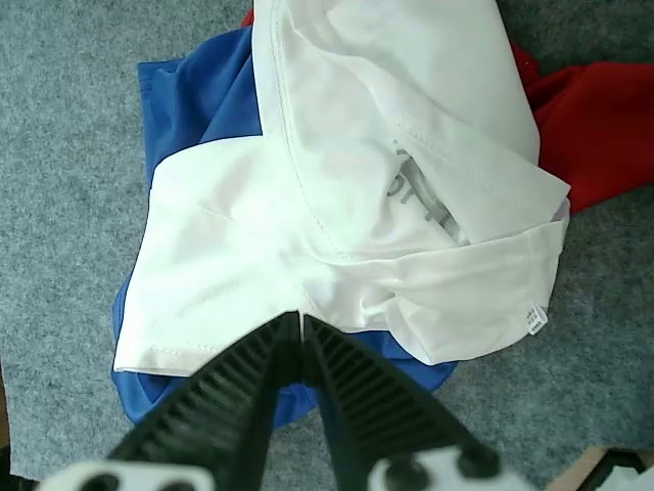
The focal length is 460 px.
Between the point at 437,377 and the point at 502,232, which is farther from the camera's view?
the point at 437,377

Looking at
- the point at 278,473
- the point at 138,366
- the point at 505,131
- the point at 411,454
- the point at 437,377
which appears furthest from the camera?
the point at 278,473

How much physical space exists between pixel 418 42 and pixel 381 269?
0.107 m

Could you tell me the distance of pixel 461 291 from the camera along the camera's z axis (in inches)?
8.53

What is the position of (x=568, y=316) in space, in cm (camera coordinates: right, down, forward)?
(12.7, 3.6, 24.2)

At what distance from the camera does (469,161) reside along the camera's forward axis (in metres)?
0.203

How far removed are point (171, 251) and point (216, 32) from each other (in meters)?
0.141

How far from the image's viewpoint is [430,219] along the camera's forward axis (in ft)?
0.681

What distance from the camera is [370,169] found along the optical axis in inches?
8.44

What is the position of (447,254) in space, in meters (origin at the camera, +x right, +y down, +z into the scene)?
(0.054, 0.003, 0.206)

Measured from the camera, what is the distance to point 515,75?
0.201 m

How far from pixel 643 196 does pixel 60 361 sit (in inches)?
15.66

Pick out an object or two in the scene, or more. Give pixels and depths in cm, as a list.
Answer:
- red shirt [602,124]: 20.7 cm
- blue shirt [199,113]: 25.5 cm
- white shirt [389,184]: 21.1 cm

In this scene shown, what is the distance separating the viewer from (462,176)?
203 millimetres

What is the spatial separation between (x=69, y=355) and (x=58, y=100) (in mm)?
188

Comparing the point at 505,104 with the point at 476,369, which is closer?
the point at 505,104

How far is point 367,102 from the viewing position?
0.222m

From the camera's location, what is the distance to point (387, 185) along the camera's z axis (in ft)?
0.690
